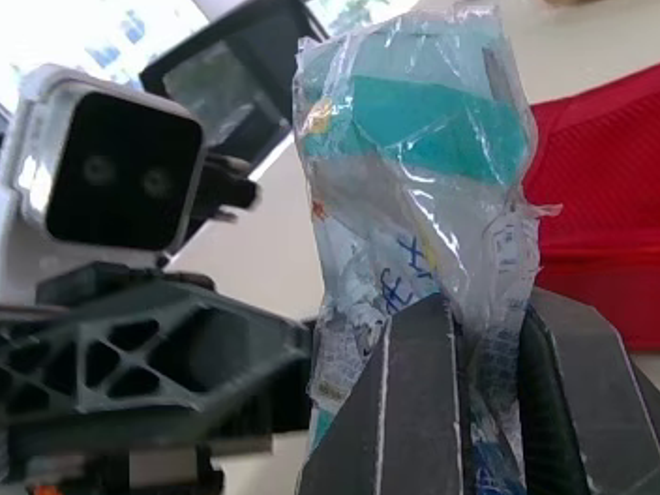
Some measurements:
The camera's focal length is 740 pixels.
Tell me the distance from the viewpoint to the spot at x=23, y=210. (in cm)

20.1

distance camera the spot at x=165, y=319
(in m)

0.140

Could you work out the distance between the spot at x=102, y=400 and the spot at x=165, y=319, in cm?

2.1

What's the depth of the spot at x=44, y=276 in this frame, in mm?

203

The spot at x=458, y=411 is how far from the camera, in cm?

6.6

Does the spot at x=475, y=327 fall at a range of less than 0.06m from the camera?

No.

